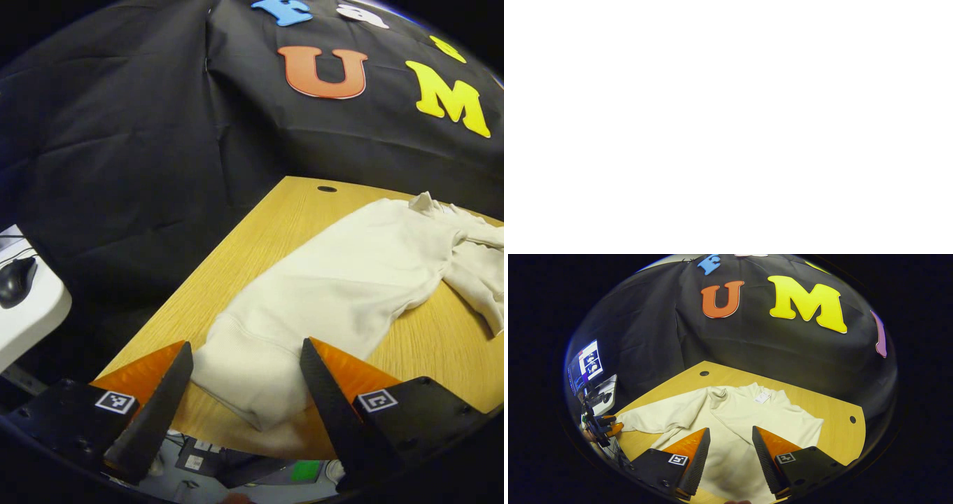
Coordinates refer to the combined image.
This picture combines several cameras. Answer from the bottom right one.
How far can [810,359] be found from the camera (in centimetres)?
41.8

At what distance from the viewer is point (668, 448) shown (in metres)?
0.079

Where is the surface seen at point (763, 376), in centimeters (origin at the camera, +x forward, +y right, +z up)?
(61.6, 18.4, 3.7)

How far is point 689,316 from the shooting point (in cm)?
66.2

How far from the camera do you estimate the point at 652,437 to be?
0.271 meters

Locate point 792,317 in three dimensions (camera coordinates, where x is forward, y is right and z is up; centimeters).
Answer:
(36.0, 27.7, 32.9)

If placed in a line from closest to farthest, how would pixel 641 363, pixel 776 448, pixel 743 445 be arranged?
pixel 776 448
pixel 743 445
pixel 641 363

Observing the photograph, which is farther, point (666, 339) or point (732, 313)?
point (666, 339)

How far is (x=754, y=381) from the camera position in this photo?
56.5cm

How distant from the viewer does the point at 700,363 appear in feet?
2.558

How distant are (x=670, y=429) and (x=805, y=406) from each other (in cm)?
53.1

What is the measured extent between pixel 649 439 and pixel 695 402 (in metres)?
0.250

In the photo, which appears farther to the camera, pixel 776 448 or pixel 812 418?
pixel 812 418

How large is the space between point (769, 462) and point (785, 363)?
533mm

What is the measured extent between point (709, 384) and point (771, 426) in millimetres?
366

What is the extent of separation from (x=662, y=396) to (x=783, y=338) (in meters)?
0.659

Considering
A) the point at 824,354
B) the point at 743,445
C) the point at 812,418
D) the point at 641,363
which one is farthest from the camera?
the point at 641,363

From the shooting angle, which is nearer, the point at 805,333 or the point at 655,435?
the point at 655,435

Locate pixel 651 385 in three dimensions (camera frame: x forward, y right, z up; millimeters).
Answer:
(883, -772, -44)

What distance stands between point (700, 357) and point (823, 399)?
2.925 ft

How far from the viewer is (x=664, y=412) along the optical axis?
376 mm

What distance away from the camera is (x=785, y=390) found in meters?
0.492

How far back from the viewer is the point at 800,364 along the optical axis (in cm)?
45.9
